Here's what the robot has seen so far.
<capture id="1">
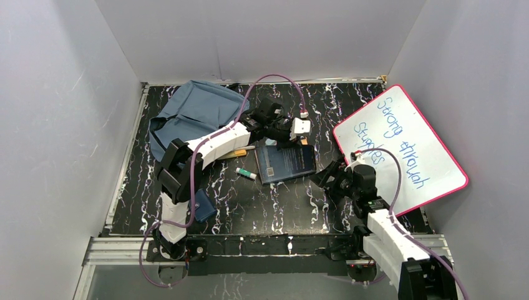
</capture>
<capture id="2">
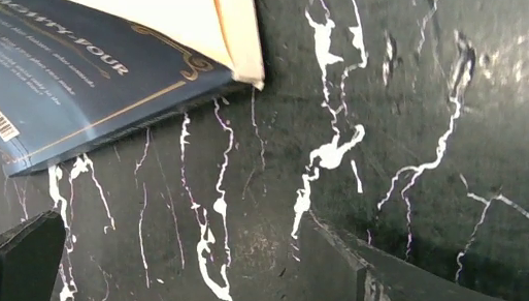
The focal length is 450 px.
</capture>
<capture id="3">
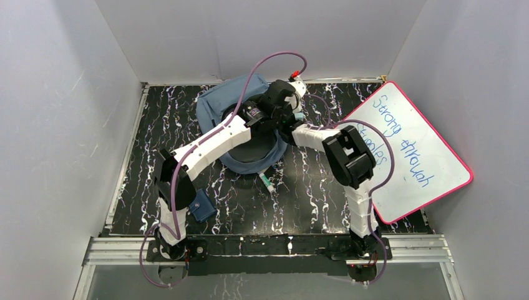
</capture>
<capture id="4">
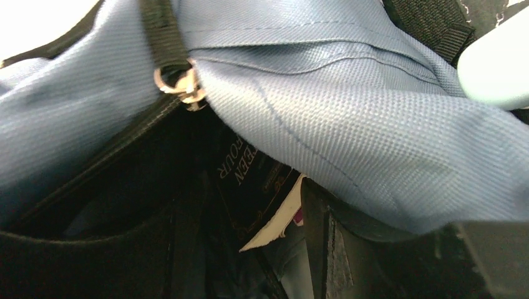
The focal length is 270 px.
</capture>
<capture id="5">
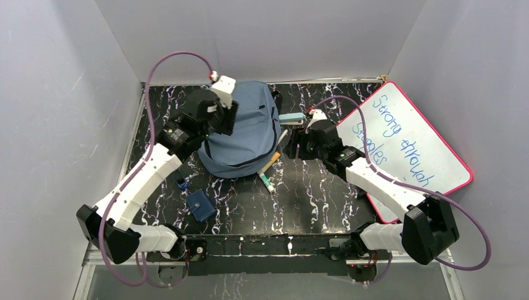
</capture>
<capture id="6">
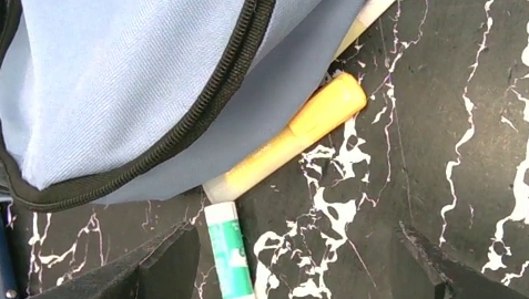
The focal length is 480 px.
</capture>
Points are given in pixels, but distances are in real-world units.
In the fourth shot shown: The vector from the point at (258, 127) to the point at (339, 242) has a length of 42mm.
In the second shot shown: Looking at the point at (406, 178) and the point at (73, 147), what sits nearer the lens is the point at (406, 178).
